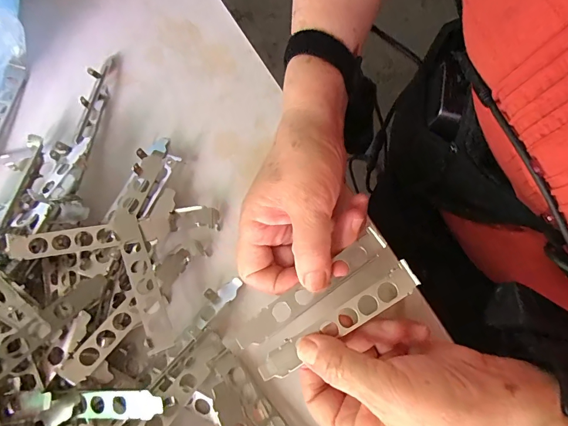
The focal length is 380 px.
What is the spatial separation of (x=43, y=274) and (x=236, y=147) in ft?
0.633

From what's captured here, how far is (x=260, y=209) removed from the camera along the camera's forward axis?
262mm

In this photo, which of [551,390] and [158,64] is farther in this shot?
[158,64]

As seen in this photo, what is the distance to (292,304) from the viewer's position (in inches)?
10.39

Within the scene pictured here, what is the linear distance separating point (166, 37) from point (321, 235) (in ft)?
0.957

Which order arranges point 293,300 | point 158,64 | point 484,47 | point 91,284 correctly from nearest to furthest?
1. point 484,47
2. point 293,300
3. point 91,284
4. point 158,64

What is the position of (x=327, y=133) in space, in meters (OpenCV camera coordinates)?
(0.030, -0.055, 0.262)

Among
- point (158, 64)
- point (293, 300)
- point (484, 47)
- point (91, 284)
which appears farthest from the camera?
point (158, 64)

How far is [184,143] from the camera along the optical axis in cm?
36.5

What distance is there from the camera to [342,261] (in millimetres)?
264

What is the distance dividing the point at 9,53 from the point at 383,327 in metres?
0.402

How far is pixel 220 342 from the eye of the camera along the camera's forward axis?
1.009ft

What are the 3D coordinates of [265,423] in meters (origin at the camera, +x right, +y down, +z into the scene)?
(-0.013, 0.152, 0.275)

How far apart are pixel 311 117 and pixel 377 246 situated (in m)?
0.102

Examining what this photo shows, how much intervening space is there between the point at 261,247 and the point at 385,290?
0.090 metres

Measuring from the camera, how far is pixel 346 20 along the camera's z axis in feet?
0.930

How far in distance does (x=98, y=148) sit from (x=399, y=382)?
333 millimetres

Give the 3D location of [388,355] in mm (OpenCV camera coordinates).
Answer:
(72, 98, 253)

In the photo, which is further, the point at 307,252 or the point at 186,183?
the point at 186,183

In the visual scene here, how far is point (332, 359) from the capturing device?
224mm

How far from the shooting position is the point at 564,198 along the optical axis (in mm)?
204

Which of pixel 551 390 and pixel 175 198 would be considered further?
pixel 175 198

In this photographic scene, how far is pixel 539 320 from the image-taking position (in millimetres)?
228
